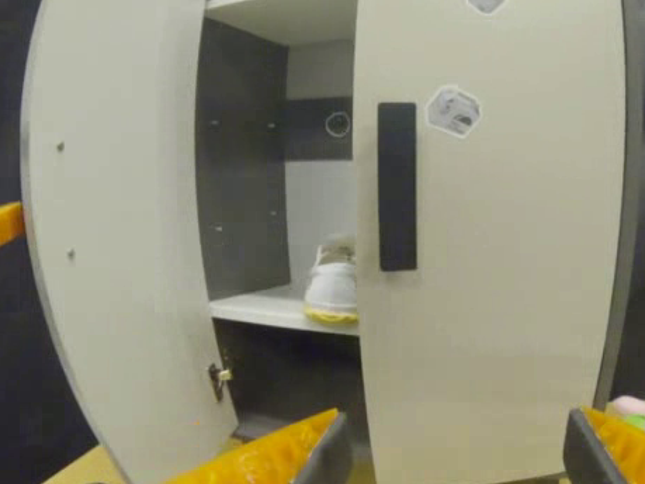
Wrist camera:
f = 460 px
* **depth of point (617, 260):** 32.5 centimeters
* **depth of point (93, 206):** 38.4 centimeters
* **depth of point (322, 256):** 50.7 centimeters
